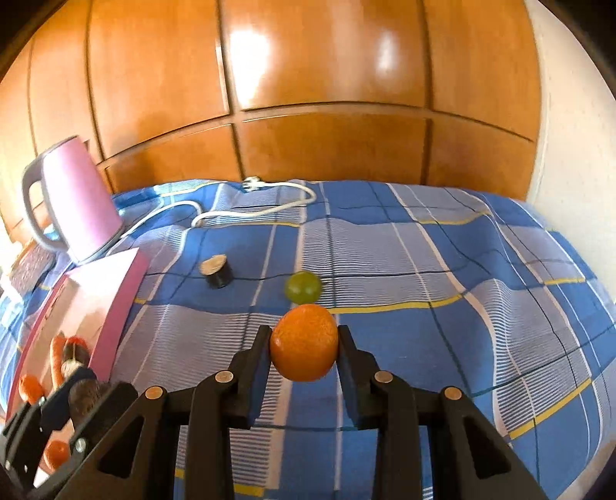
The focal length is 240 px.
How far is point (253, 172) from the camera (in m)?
0.46
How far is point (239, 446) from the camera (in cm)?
11.9
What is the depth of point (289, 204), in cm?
36.6
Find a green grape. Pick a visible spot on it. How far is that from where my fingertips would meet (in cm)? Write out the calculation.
Where the fingertips would meet: pixel (304, 333), depth ~ 12.9 cm
Green grape: pixel (302, 289), depth ~ 20.9 cm
Forward = object depth - fingertip depth = 20.9 - 12.9 = 8.0 cm
Right of the fingertips ~ -0.1 cm
Down from the fingertips ~ -1.8 cm
Straight-line distance = sqrt(forward**2 + right**2 + down**2) = sqrt(8.0**2 + (-0.1)**2 + (-1.8)**2) = 8.2 cm
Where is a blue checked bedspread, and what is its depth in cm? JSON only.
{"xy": [458, 287], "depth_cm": 21.4}
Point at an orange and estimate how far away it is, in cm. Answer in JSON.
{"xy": [304, 337], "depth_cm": 10.2}
